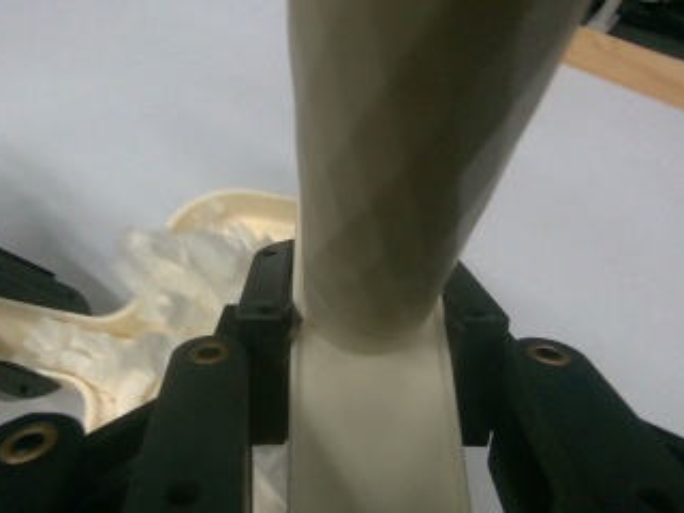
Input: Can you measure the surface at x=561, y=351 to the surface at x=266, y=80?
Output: around 0.286 m
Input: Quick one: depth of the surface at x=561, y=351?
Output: around 0.075 m
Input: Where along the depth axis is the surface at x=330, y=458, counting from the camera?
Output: around 0.070 m
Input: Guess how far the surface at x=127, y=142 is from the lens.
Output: around 0.271 m
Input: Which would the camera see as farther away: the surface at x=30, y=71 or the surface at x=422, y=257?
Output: the surface at x=30, y=71
